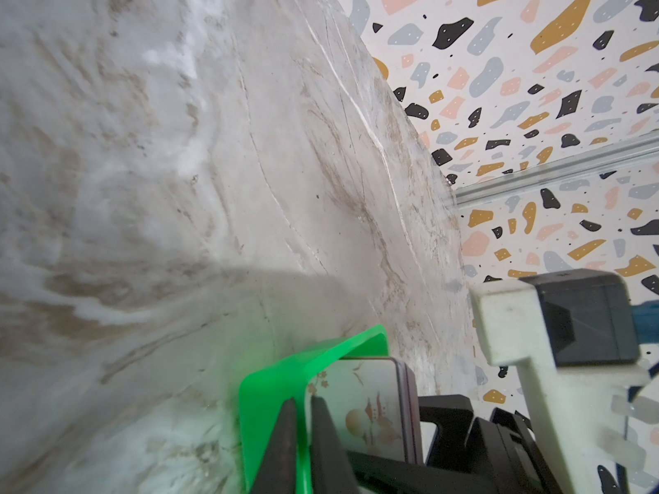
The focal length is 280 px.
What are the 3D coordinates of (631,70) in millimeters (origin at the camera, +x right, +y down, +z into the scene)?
(413, -227, 438)

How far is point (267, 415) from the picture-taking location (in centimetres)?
10.6

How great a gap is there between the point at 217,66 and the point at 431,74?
36.8 centimetres

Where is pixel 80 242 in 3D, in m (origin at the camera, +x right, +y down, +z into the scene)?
(-0.084, -0.002, 0.086)

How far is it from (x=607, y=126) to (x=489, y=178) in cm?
18.7

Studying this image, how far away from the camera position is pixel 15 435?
6.6 centimetres

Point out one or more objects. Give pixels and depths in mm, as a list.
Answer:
- pale illustrated card (366, 411): 125 mm

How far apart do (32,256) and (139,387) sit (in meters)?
0.052

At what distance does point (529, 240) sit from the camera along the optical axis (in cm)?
65.3

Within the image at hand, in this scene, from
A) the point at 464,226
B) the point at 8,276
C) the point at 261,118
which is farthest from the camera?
the point at 464,226

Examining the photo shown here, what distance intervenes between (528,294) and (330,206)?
140mm

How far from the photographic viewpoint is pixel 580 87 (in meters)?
0.462

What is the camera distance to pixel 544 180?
645mm

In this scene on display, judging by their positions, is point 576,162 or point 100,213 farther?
point 576,162

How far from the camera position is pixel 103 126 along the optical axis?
3.85 inches

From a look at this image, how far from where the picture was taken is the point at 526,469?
4.96 inches

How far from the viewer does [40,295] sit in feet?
0.247

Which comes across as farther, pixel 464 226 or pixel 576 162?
pixel 464 226
